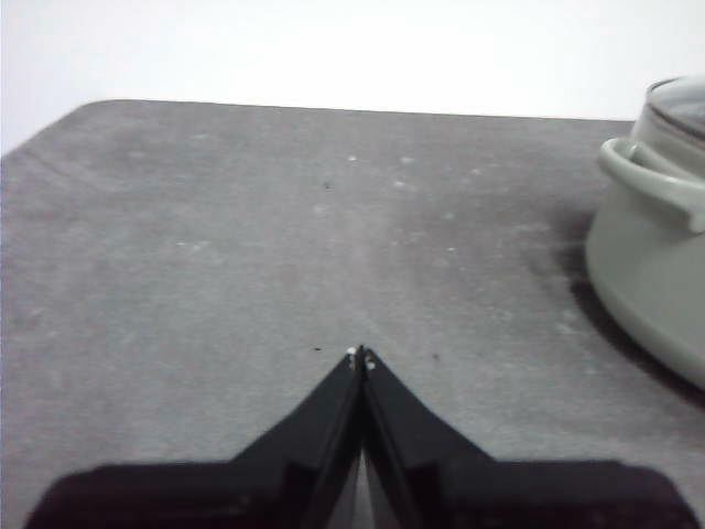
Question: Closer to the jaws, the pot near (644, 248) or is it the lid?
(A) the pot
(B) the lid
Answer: (A)

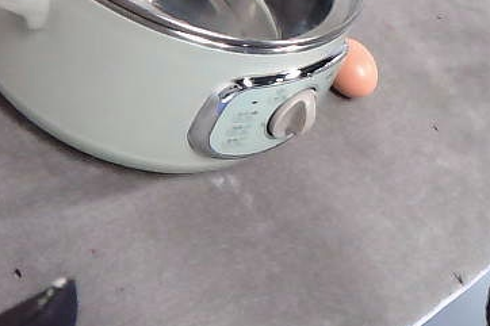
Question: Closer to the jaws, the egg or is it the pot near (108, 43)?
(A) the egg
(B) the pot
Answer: (B)

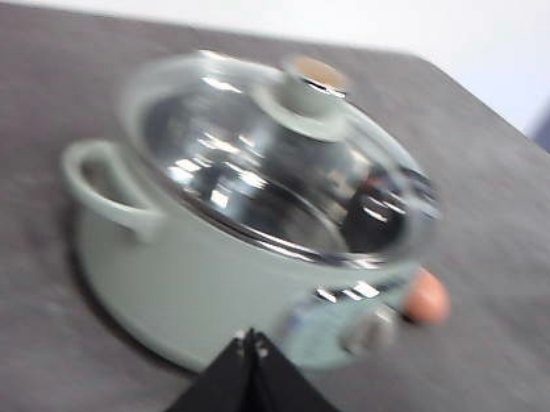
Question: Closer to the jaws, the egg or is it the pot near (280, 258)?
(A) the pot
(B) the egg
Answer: (A)

